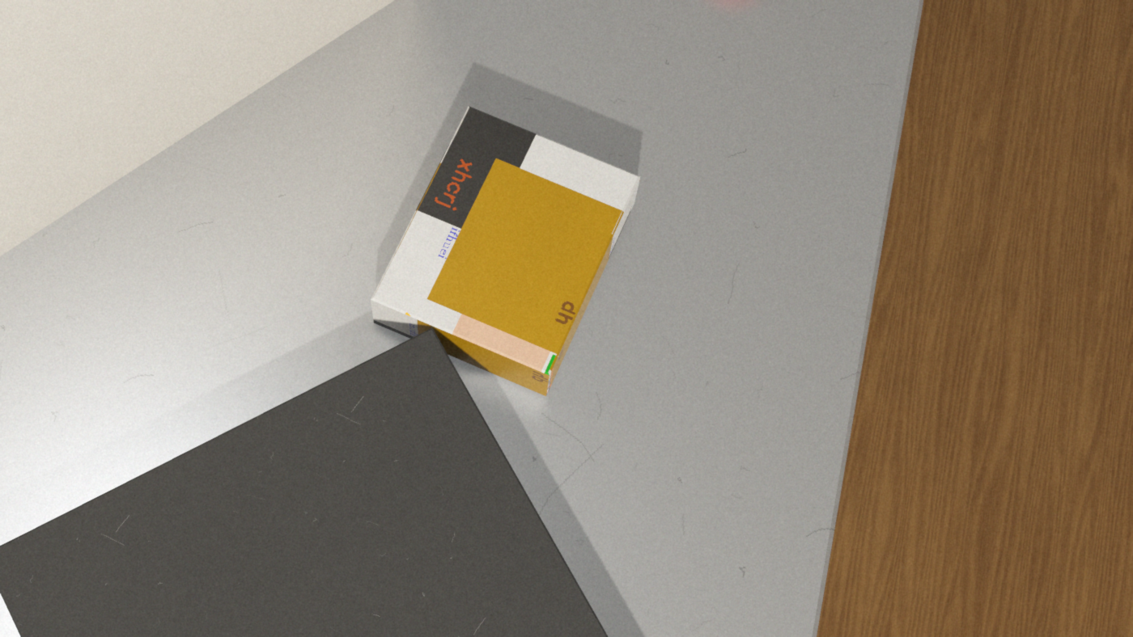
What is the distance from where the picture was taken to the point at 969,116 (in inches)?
71.64

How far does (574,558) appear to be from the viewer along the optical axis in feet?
2.254

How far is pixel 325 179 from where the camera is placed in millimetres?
735

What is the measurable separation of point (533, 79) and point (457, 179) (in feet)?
0.239

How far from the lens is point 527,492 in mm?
695

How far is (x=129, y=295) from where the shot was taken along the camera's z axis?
2.341 feet

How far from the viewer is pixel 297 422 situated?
0.670 metres

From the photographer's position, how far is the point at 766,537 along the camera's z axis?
0.694 meters

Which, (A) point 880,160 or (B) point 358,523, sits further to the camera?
(A) point 880,160

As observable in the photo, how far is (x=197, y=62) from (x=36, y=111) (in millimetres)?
73

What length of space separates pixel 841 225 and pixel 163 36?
0.281 m

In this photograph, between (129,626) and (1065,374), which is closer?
(129,626)

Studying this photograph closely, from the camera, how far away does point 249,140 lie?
0.740 meters

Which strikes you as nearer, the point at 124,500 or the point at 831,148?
the point at 124,500

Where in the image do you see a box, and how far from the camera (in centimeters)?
[506,250], 69.9 centimeters

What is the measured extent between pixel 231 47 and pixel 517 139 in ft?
0.386

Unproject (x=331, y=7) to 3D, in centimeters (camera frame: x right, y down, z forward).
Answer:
(-9.6, -12.7, 73.4)

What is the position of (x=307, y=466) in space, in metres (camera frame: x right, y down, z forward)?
(-0.096, 0.054, 0.664)
